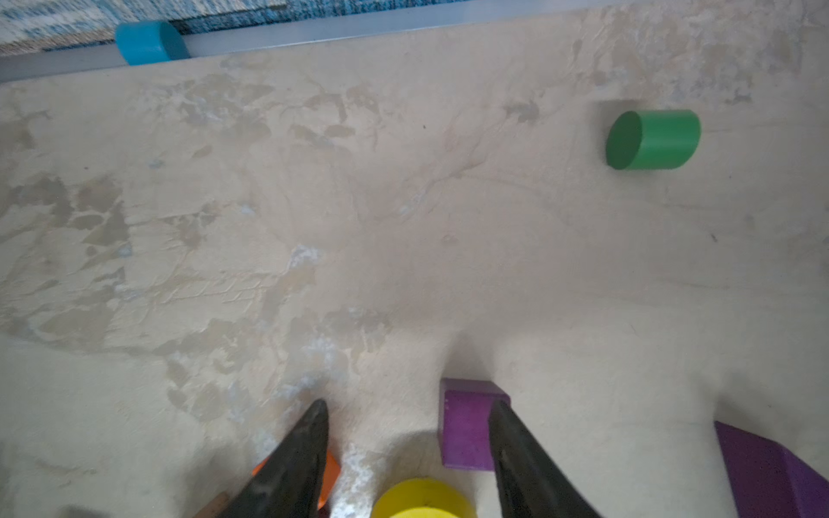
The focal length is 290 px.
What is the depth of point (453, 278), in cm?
16.9
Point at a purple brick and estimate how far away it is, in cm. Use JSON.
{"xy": [467, 396], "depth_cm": 13.0}
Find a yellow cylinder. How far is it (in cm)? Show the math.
Pixel: (419, 497)
Opposite edges: (380, 498), (464, 498)
Apparent size = 464 - 380 = 84 px
Actual size: about 4.0 cm
Depth = focal length * actual size / apparent size = 290 * 4.0 / 84 = 13.8 cm
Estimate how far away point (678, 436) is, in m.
0.15
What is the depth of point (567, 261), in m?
0.17
